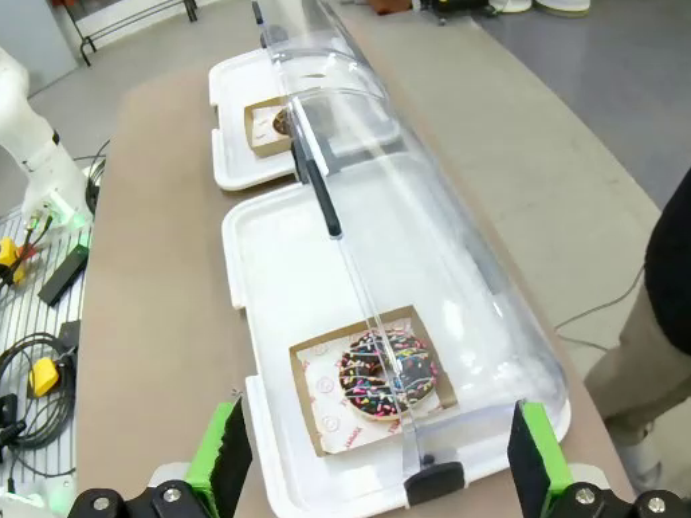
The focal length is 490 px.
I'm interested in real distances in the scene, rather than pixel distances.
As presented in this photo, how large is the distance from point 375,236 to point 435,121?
1938 millimetres

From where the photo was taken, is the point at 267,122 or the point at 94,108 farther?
the point at 94,108

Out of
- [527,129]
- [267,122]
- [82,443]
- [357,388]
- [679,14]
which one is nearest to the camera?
[357,388]

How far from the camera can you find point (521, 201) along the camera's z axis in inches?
70.93

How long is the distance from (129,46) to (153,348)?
3.969m

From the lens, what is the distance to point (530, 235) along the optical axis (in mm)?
1696

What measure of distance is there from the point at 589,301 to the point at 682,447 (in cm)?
58.1

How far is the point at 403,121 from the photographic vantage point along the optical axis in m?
0.566

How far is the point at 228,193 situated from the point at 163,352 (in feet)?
0.915

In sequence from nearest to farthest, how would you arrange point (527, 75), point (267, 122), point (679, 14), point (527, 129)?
point (267, 122) → point (527, 129) → point (527, 75) → point (679, 14)

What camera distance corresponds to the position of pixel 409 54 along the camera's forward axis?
104.14 inches

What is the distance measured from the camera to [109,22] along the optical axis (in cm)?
370.8

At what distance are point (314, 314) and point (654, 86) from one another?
254.8cm

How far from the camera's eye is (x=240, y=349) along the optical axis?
567 mm

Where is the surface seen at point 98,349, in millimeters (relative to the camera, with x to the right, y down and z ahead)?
(-343, 120, 607)

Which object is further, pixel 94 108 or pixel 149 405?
pixel 94 108

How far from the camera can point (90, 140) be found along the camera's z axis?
8.960 feet

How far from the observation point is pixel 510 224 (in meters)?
1.741

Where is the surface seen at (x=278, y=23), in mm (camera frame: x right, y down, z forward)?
(-104, -367, 694)

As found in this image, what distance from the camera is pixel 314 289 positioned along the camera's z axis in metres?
0.590

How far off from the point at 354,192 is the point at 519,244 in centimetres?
137.6

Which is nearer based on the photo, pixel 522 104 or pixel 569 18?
pixel 522 104

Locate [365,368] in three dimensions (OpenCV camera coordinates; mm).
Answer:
(20, 108, 472)
